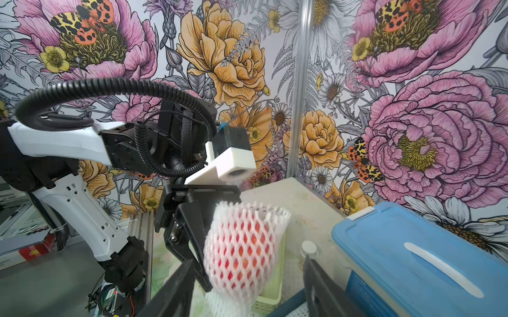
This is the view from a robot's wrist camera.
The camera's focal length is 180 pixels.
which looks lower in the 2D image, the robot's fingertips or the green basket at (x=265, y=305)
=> the green basket at (x=265, y=305)
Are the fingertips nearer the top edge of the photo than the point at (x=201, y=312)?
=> yes
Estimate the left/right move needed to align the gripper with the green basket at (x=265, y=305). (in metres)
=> right by 0.03
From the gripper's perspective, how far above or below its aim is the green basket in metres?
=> down by 0.35
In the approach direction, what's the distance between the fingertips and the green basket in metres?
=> 0.16
